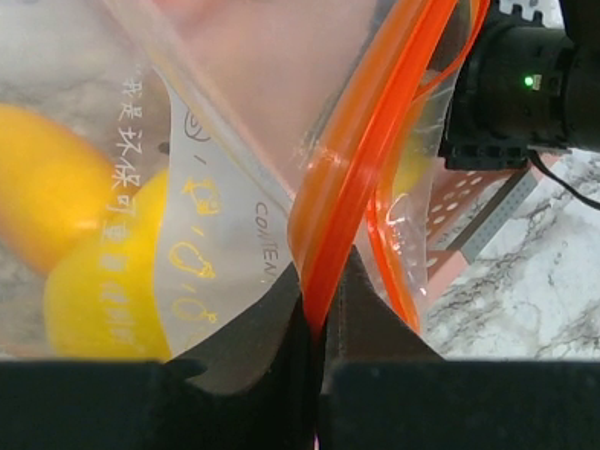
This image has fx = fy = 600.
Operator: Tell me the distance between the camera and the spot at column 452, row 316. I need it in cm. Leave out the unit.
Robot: 42.8
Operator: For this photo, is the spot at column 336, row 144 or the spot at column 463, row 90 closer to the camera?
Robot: spot at column 336, row 144
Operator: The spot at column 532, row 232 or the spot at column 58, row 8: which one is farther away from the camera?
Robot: spot at column 532, row 232
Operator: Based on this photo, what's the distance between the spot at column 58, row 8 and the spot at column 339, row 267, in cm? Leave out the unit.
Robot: 29.9
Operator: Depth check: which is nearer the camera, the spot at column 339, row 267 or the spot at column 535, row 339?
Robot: spot at column 339, row 267
